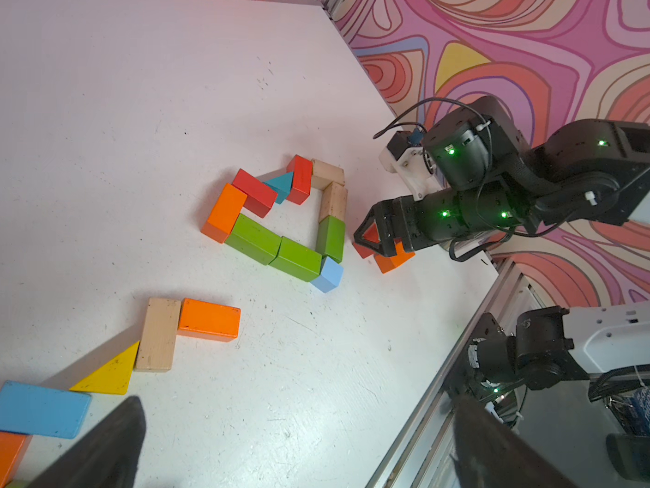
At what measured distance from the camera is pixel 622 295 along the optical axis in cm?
65.7

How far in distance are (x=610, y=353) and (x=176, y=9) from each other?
751 millimetres

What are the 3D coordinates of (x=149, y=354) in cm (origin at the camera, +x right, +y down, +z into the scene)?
(-15.6, 9.1, 26.1)

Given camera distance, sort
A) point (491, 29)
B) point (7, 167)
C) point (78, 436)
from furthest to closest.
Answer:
1. point (491, 29)
2. point (7, 167)
3. point (78, 436)

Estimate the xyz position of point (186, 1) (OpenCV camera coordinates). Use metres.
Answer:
(-0.234, -0.380, 0.490)

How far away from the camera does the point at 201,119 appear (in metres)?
0.420

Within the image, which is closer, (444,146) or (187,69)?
(444,146)

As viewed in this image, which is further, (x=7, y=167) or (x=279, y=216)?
(x=279, y=216)

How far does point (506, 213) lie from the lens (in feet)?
1.104

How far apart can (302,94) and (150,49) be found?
0.257 m

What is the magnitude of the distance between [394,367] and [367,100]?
51.0cm

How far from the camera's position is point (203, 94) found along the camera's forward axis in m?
0.438

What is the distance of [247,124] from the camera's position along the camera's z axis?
18.29 inches

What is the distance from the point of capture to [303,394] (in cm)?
36.0

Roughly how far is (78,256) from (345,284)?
32.4cm

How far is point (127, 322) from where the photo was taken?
0.283 m

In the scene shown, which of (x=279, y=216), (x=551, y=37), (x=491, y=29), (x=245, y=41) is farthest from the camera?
(x=491, y=29)

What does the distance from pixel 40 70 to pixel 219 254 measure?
28.3cm

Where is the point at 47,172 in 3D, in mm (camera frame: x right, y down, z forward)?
(-285, -68, 288)

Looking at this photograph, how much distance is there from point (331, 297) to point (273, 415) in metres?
0.158

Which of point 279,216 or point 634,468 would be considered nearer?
point 279,216

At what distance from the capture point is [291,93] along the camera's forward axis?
1.812ft

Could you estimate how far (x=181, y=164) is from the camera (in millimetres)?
377
